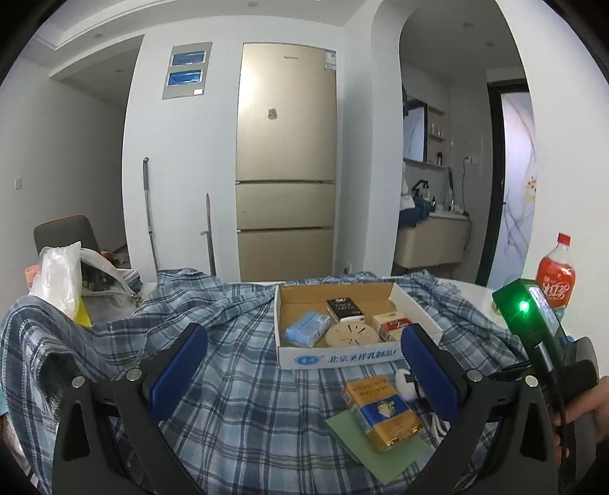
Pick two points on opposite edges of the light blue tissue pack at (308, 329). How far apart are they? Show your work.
Real size: about 4.2 cm
Edge pixels: (298, 320), (319, 338)
Size in the image = sqrt((319 - 298)^2 + (338 - 320)^2) = 28 px
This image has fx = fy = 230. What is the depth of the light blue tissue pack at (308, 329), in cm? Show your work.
Depth = focal length * real size / size in the image = 230 * 4.2 / 28 = 34.5 cm
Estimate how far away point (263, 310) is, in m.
0.42
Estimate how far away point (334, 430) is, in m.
0.18
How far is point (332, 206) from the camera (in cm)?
124.3
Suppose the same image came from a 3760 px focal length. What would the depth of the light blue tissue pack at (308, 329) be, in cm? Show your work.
Depth = focal length * real size / size in the image = 3760 * 4.2 / 28 = 564.0 cm
